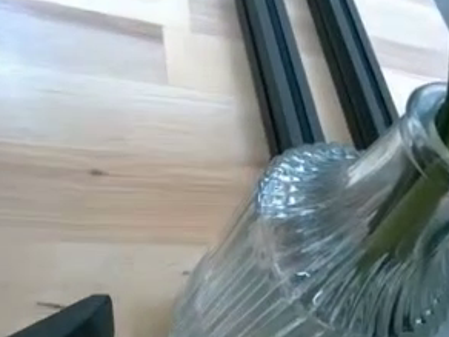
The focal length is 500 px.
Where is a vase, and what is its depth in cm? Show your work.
Location: (303, 308)
Edges: (253, 192), (438, 327)
Apparent size = √((438 − 253)² + (327 − 192)²) = 229 px
Real size ≈ 5.9 cm
Depth = focal length × real size ÷ apparent size = 500 × 5.9 ÷ 229 = 12.9 cm
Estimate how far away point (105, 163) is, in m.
0.21
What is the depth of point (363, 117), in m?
0.28
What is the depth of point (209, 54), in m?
0.28
